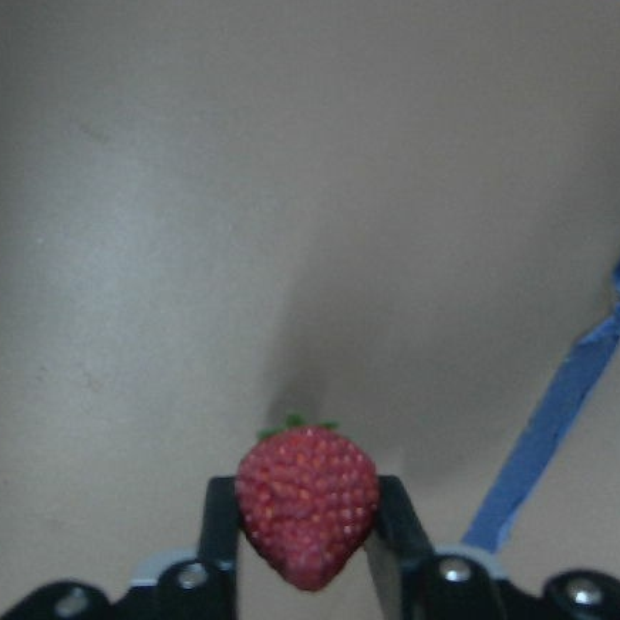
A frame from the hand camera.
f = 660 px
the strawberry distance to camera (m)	0.13
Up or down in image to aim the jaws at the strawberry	up
